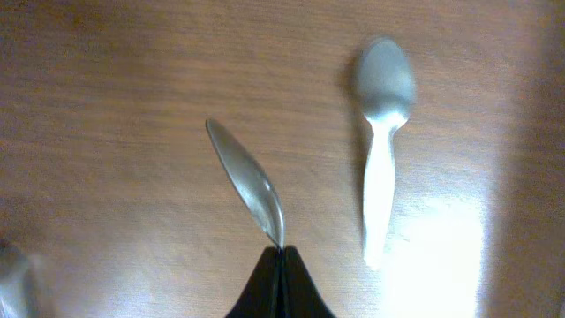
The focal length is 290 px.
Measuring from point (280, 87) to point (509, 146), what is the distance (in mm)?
138

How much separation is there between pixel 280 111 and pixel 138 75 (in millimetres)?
75

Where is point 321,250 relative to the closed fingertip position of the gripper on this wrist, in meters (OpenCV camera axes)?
(0.025, 0.022, 0.082)

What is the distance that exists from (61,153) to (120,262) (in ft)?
0.237

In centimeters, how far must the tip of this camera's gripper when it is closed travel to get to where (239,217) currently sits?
7.8

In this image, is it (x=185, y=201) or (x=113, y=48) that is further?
(x=185, y=201)

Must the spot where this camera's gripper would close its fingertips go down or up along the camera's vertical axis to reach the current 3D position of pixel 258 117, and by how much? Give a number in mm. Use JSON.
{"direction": "up", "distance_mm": 57}

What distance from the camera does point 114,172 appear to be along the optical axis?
0.518 ft

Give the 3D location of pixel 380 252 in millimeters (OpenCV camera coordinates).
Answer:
(61, 58, 180)

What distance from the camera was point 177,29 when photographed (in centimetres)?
14.1

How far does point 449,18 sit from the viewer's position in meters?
0.146

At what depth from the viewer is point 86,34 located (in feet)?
0.458

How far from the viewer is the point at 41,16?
13.7cm

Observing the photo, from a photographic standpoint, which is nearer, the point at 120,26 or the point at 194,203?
the point at 120,26

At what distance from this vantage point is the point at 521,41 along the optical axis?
0.493 ft

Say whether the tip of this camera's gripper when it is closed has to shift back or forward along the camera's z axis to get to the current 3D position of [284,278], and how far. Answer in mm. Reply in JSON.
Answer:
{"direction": "back", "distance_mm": 24}

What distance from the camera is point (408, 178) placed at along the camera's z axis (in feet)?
0.550

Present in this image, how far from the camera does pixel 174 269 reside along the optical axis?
17.6 cm

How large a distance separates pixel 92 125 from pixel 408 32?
0.566ft

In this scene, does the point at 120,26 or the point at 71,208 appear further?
the point at 71,208

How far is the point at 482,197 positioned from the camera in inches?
6.82

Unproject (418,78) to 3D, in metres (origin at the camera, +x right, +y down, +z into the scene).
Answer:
(0.073, -0.044, 0.153)

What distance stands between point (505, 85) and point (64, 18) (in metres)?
0.231

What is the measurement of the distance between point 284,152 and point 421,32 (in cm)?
9.5

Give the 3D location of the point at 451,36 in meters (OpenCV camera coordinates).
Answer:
(0.088, -0.064, 0.148)
